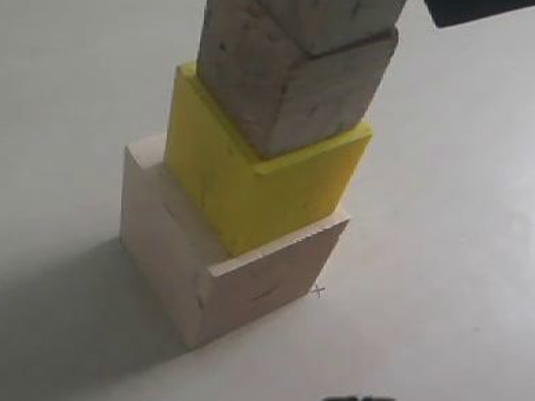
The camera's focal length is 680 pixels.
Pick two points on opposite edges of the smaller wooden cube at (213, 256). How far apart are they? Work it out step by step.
True span ~ 10.7 cm
Opposite edges: (121, 218), (304, 295)
Span in the image = sqrt((304 - 121)**2 + (295 - 218)**2) = 199 px
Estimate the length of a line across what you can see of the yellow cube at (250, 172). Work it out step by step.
True span ~ 8.0 cm
Opposite edges: (167, 143), (338, 203)
Span in the image = sqrt((338 - 167)**2 + (203 - 143)**2) = 181 px
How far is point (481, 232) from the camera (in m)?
0.47
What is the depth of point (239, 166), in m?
0.26
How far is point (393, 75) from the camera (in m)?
0.53
